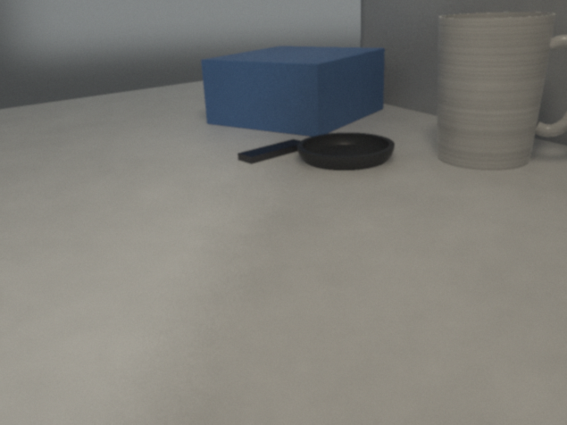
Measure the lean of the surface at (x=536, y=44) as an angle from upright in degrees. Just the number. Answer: 2
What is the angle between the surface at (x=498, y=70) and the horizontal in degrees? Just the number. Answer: 87
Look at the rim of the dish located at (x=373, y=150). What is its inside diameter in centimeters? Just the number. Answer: 8
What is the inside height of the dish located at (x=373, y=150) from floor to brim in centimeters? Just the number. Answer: 1
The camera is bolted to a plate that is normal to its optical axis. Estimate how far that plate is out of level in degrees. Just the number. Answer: 68
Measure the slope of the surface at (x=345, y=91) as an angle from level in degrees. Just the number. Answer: 90
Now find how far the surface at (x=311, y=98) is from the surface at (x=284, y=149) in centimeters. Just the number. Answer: 8
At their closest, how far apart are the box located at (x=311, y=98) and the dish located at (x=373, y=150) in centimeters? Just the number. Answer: 4
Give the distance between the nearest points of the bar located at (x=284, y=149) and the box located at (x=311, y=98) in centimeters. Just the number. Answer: 4
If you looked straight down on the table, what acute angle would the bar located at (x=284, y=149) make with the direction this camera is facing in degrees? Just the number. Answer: 50
